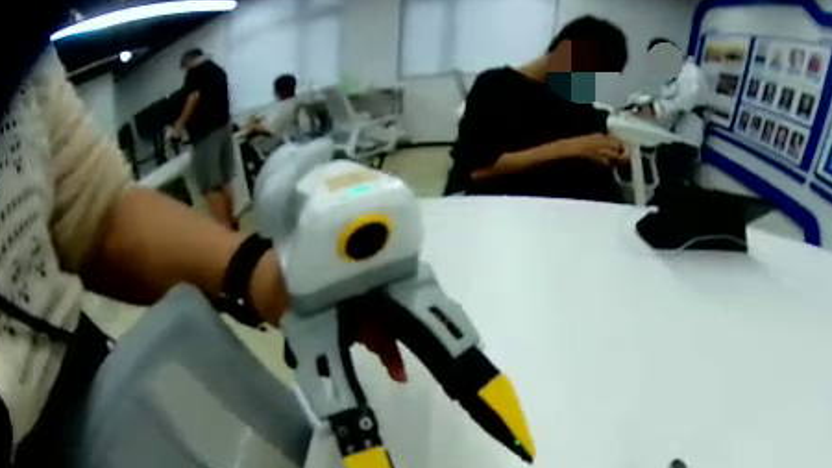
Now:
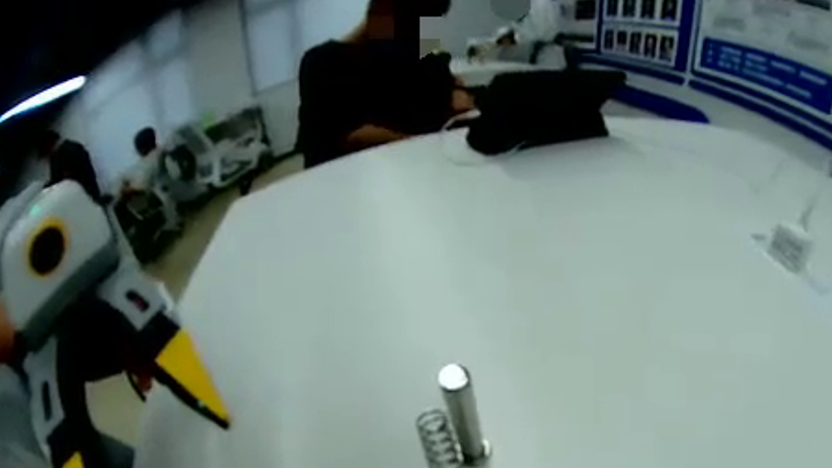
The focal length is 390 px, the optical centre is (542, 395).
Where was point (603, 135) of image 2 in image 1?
[744, 252]
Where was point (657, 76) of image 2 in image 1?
[781, 170]
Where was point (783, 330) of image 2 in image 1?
out of view
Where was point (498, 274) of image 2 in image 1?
[669, 377]
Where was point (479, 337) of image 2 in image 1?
[656, 426]
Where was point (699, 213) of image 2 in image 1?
[809, 356]
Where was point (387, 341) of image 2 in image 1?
[589, 407]
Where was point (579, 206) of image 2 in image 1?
[726, 328]
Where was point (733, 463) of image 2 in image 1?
out of view
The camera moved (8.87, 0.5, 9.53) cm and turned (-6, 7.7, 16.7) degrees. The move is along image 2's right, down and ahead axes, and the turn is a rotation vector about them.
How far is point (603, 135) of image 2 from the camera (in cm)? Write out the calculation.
Match in image 1: (744, 252)
Lens distortion: too large to triangulate
Depth ≈ 52.0 cm
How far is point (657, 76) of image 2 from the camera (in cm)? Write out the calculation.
Match in image 1: (781, 170)
Lens distortion: too large to triangulate
Depth ≈ 206.5 cm
